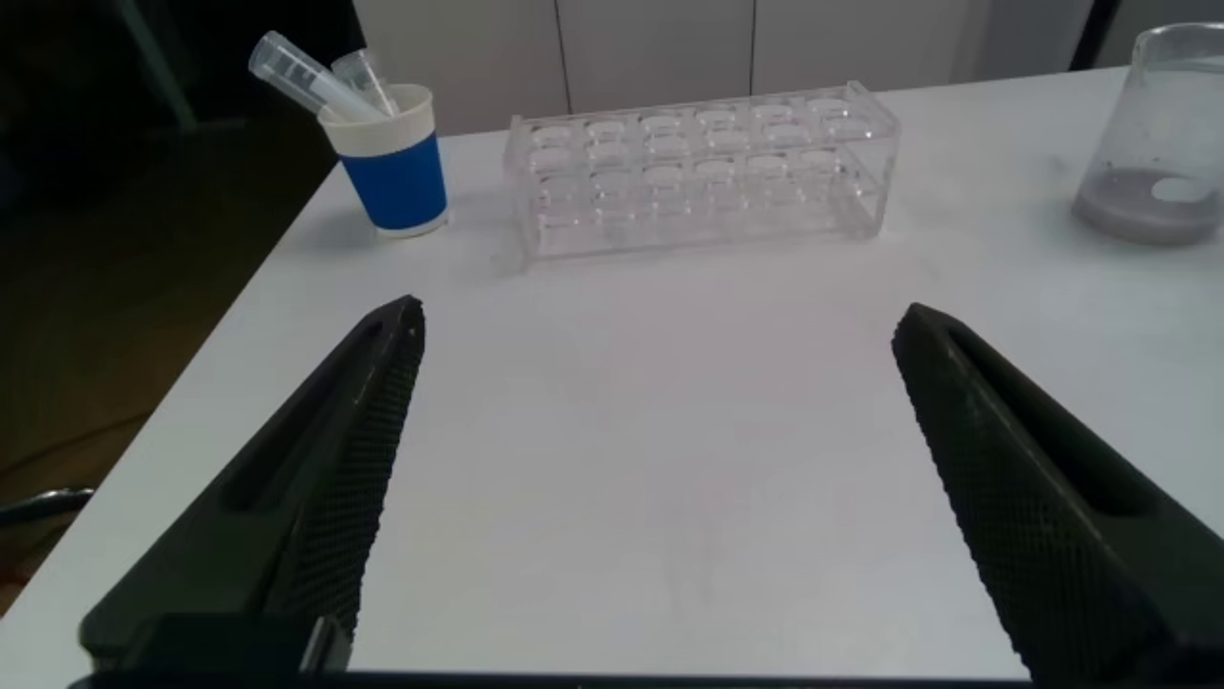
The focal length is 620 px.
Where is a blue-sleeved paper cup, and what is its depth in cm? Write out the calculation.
Location: (389, 150)
Edges: (380, 121), (417, 234)
Size in pixels = sqrt((417 - 380)^2 + (234 - 121)^2) = 119 px
Physical size: about 8.6 cm
Depth = focal length * physical size / size in pixels = 620 * 8.6 / 119 = 44.8 cm
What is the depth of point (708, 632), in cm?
22.4
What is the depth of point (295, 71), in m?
0.396
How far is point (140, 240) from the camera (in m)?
2.235
